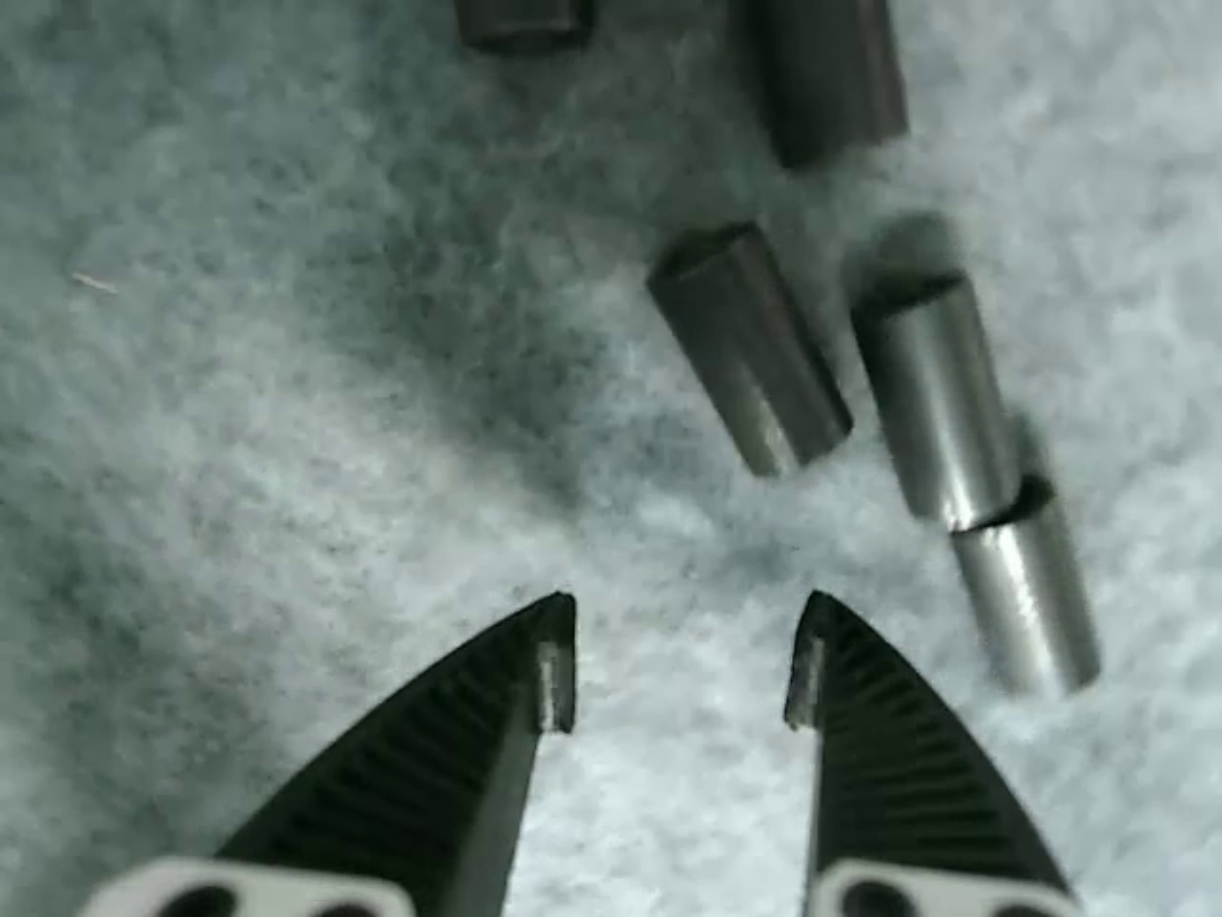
- What's the minimum gripper opening that fits around the sleeves @ (749, 373)?
- The real width of the sleeves @ (749, 373) is roughly 17 millimetres.
- Tell me the distance from the viewpoint to the sleeves @ (749, 373).
- The distance from the camera to the sleeves @ (749, 373) is 125 millimetres.
- What would the sleeves @ (749, 373) measure tip to tip?
- The actual length of the sleeves @ (749, 373) is close to 38 millimetres.
